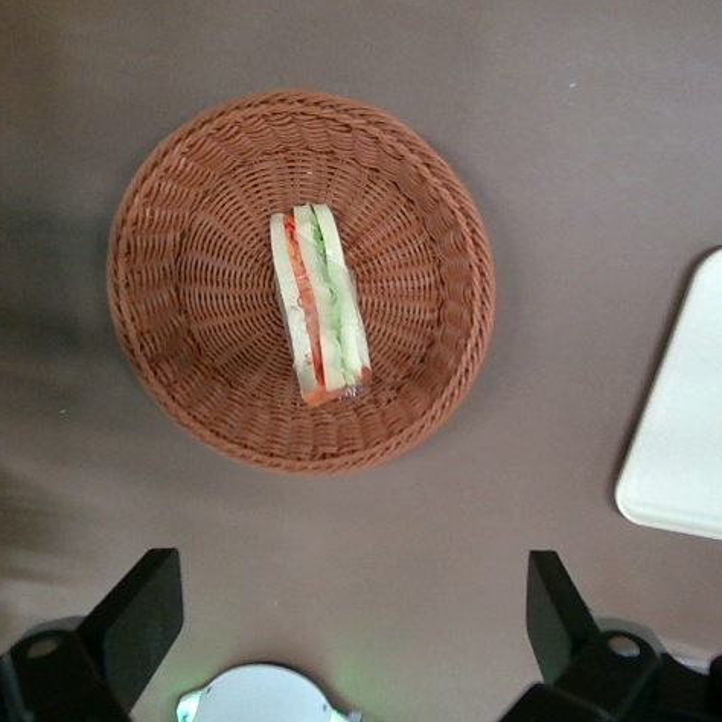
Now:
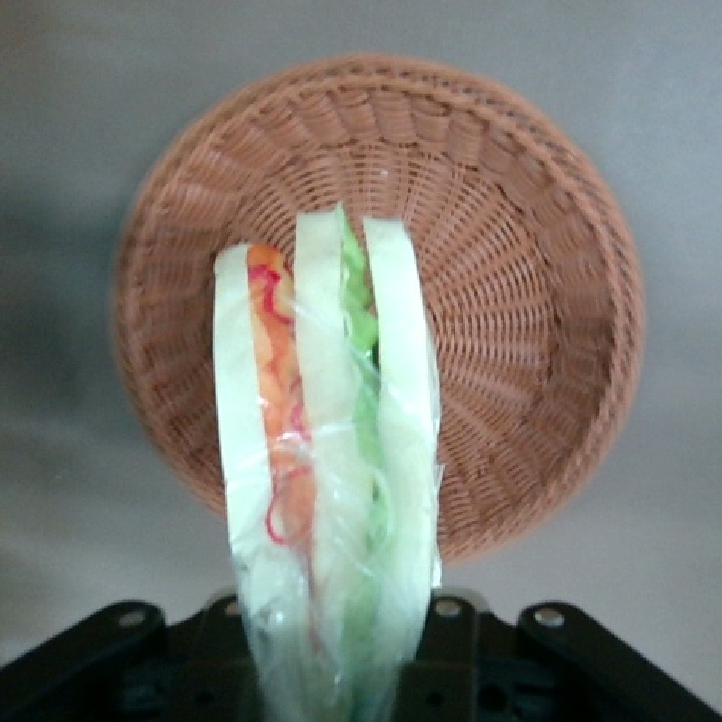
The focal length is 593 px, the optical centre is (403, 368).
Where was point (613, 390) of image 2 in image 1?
[475, 331]
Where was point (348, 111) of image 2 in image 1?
[279, 128]
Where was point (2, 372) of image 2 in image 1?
[17, 327]
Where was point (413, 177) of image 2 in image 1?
[331, 176]
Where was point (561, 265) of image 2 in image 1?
[441, 241]
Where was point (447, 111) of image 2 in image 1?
[349, 129]
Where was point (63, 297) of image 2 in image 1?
[66, 267]
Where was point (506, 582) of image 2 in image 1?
[417, 493]
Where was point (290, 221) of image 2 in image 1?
[241, 208]
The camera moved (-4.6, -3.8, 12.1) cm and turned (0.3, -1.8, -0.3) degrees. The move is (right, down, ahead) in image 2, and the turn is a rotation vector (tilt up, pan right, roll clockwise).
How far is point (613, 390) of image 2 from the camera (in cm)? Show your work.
In image 1: (475, 331)
Lens distortion: small
Without the rotation = (475, 331) rotated by (-0.3, 1.8, 0.3) degrees = (494, 334)
Parallax in x = 494 - 613 = -119 px
Pixels from centre = 494 - 403 = 91 px
Depth = (focal length * move right - pixels from centre * move ahead) / parallax = (593 * (-4.6) - 91 * 12.1) / (-119) = (-2727.8 - 1101.1) / (-119) = -3828.9 / (-119) = 32.2 cm
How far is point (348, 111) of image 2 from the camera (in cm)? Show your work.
In image 1: (279, 128)
Lens distortion: small
Without the rotation = (279, 128) rotated by (-0.3, 1.8, 0.3) degrees = (300, 132)
Parallax in x = 300 - 348 = -48 px
Pixels from centre = 300 - 403 = -103 px
Depth = (focal length * move right - pixels from centre * move ahead) / parallax = (593 * (-4.6) - (-103) * 12.1) / (-48) = (-2727.8 - (-1246.3)) / (-48) = -1481.5 / (-48) = 30.9 cm
